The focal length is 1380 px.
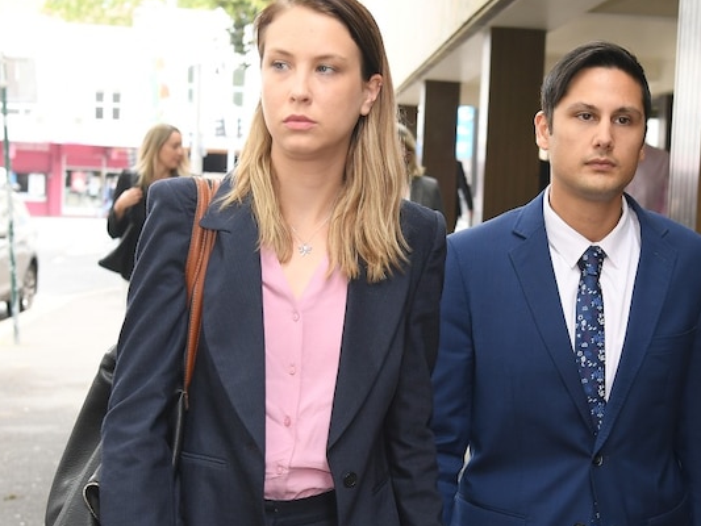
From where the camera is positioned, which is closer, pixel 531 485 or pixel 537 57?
pixel 531 485

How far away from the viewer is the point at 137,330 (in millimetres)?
2352

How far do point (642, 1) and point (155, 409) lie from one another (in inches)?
340

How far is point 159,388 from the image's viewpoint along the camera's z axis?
2323 mm

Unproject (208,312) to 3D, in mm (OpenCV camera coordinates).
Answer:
(-246, 85, 2390)

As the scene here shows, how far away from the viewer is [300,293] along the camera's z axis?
8.18 ft

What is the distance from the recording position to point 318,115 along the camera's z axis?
2507 millimetres

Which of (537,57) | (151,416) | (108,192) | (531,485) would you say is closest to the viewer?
(151,416)

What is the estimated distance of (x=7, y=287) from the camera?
19207 millimetres

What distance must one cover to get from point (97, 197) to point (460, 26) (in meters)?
48.5

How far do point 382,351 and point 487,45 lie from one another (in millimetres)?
8295

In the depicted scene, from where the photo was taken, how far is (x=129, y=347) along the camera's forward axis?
2354 millimetres

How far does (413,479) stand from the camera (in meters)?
2.56

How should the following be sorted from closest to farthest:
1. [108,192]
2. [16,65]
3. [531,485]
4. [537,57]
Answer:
[531,485], [537,57], [16,65], [108,192]

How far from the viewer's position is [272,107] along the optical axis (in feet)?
8.27

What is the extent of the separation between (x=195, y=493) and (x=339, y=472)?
0.25m

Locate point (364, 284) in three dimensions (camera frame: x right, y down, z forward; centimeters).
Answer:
(3, 4, 251)

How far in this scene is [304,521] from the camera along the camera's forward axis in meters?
2.42

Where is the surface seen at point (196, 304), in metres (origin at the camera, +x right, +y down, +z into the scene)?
(-0.27, 0.07, 2.39)

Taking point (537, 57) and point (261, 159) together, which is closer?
point (261, 159)

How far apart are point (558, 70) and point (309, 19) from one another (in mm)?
759

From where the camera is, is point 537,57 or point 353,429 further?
point 537,57

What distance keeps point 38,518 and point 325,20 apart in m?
5.58
